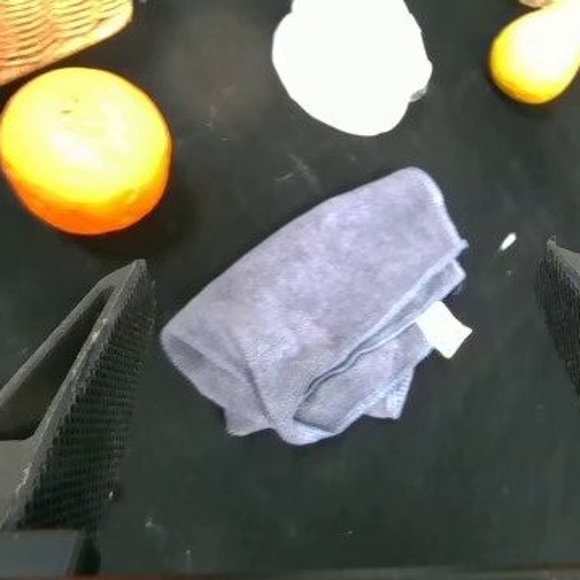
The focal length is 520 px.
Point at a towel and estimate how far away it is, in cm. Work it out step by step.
Position in the image: (321, 323)
Opposite edges: (274, 234), (402, 404)
Size in the image = √((402 - 274)² + (404 - 234)²) = 213 px
Real size ≈ 11.9 cm
Depth = focal length × real size / size in the image = 520 × 11.9 / 213 = 29.1 cm
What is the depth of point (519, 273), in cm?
37.9
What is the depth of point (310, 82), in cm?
34.0
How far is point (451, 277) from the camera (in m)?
0.325
